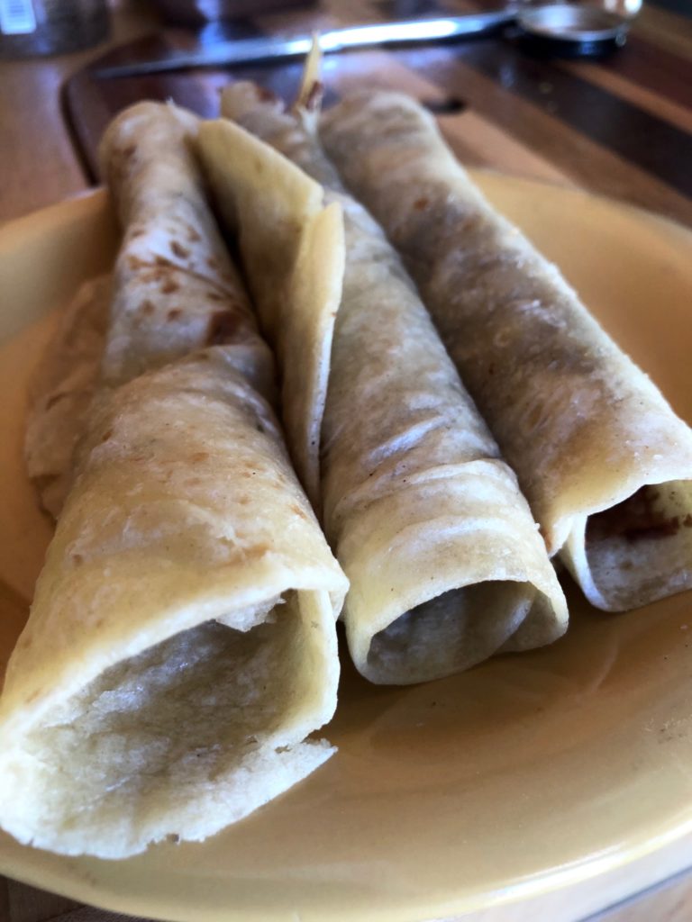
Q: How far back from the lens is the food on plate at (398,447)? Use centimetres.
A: Around 22.1 centimetres.
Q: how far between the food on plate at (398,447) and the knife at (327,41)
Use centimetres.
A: About 33.8 centimetres, straight-line.
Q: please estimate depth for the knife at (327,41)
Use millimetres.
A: It's 511 millimetres away.
